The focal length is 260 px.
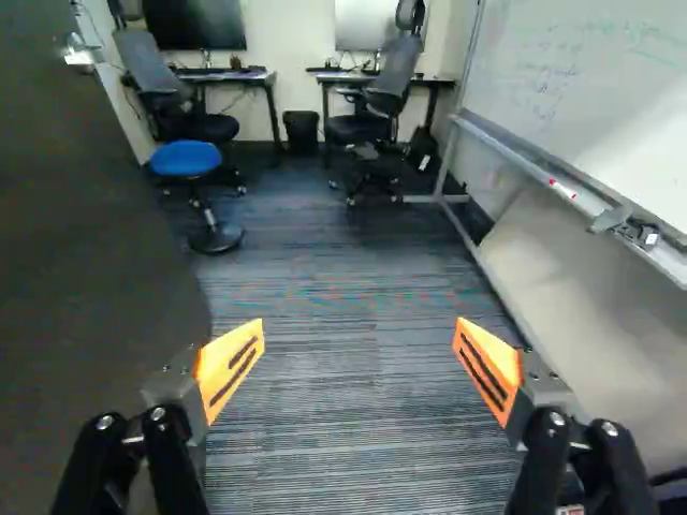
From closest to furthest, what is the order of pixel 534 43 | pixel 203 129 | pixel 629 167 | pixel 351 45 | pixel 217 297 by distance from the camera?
1. pixel 629 167
2. pixel 534 43
3. pixel 217 297
4. pixel 203 129
5. pixel 351 45

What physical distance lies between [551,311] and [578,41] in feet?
3.204

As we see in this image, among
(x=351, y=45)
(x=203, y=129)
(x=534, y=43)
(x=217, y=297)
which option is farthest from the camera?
(x=351, y=45)

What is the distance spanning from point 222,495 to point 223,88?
3.229 metres

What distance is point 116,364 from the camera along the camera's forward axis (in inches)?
20.73

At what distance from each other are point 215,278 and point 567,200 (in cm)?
159.2

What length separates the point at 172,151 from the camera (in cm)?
126.7

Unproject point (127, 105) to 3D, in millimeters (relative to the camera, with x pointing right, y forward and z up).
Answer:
(-1973, 2184, 1414)

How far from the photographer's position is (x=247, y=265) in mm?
1496

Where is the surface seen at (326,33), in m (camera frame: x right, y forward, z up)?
(-0.243, 2.326, 2.150)

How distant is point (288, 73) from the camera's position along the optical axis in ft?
8.232

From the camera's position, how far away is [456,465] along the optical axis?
82.5 centimetres

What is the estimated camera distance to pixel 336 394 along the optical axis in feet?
3.214

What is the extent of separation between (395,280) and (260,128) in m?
2.489

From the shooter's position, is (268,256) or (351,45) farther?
(351,45)

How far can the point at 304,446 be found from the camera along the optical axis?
85.1 centimetres

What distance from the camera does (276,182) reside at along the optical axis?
91.21 inches

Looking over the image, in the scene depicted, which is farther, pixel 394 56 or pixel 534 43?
pixel 394 56

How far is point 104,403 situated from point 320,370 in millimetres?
686

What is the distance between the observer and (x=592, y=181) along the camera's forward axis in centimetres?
77.9

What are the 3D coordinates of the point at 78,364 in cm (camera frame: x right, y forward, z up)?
(-47.4, 43.0, -16.7)

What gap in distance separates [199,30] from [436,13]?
2137mm
